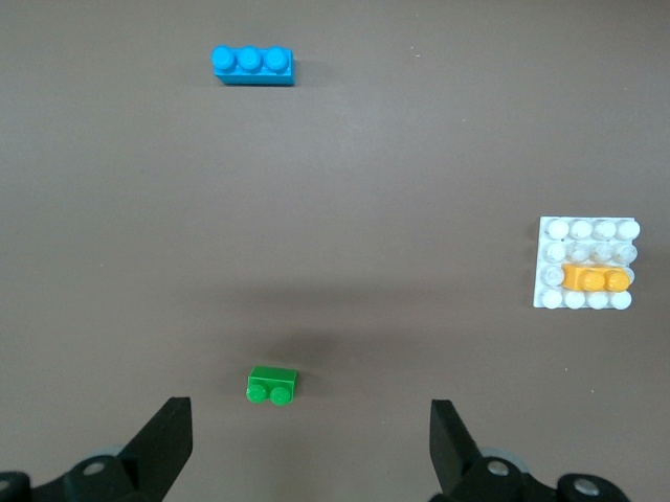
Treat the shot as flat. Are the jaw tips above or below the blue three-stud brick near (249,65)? below
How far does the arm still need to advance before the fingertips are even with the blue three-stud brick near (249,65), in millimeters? 335
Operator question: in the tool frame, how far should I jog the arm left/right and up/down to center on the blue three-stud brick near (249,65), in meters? left: 0.095, up: 0.258
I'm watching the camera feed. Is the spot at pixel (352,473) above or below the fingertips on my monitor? below
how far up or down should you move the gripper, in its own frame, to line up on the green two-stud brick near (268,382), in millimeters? down: 139
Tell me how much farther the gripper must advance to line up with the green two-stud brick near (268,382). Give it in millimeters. 365
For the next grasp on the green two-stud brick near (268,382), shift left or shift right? left
